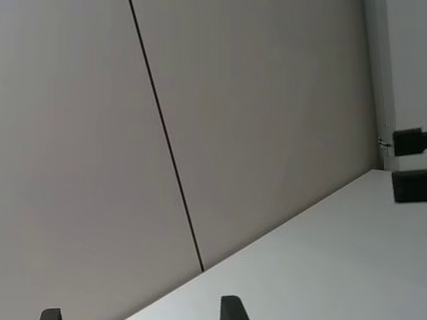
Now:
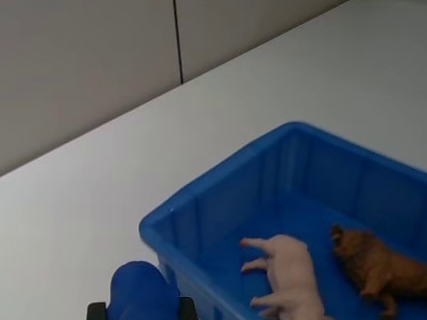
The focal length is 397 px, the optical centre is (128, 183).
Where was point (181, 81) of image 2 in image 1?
[201, 269]
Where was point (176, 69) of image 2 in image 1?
[195, 258]
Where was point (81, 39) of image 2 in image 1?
[101, 246]
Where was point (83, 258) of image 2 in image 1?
out of view
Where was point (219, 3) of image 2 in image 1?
[228, 198]
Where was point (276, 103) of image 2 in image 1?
[292, 294]
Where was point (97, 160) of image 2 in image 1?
out of view
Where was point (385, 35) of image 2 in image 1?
[399, 213]
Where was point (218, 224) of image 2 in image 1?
out of view
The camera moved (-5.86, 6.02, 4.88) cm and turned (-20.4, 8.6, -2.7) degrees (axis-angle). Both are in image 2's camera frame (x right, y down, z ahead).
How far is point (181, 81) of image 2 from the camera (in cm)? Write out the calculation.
Match in image 1: (201, 269)
Lens distortion: small
With the camera's turn undone = (201, 269) rotated by (20.4, -8.6, 2.7) degrees = (139, 127)
Shift in y = 127 - 81 = 46 px
Pixels from centre = 127 - 183 = -56 px
Depth = (focal length * move down - pixels from centre * move ahead) / shift = (397 * 6.02 - (-56) * 4.88) / 46 = (2389.94 - (-273.28)) / 46 = 2663.22 / 46 = 57.9 cm
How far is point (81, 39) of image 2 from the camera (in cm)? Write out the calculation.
Match in image 1: (101, 246)
Lens distortion: small
With the camera's turn undone = (101, 246) rotated by (20.4, -8.6, 2.7) degrees = (39, 100)
Shift in y = 100 - 39 = 61 px
Pixels from centre = 100 - 183 = -83 px
Depth = (focal length * move down - pixels from centre * move ahead) / shift = (397 * 6.02 - (-83) * 4.88) / 61 = (2389.94 - (-405.04)) / 61 = 2794.98 / 61 = 45.8 cm
